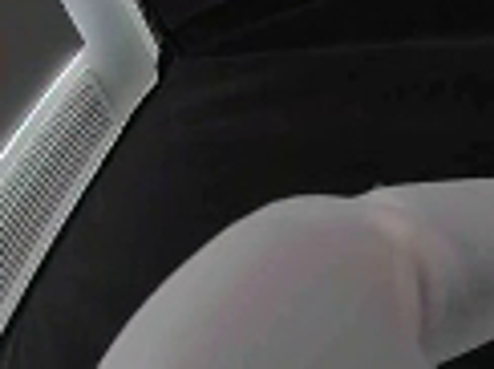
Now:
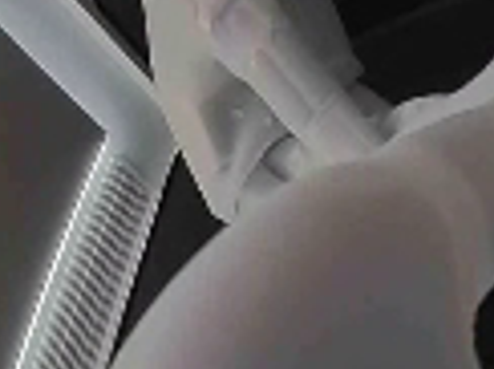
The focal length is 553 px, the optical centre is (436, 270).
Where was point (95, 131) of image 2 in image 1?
[73, 37]
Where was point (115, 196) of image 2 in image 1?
[77, 110]
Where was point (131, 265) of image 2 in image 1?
[78, 185]
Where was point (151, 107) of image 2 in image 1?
[134, 38]
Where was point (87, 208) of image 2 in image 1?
[45, 112]
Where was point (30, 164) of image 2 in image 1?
[1, 45]
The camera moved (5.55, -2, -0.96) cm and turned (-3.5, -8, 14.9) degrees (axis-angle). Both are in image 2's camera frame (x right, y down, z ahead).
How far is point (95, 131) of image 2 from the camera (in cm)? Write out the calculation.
Match in image 1: (73, 37)
Lens distortion: too large to triangulate
Depth ~ 131.8 cm
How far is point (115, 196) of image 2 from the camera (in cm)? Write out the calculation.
Match in image 1: (77, 110)
Lens distortion: too large to triangulate
Depth ~ 135.8 cm
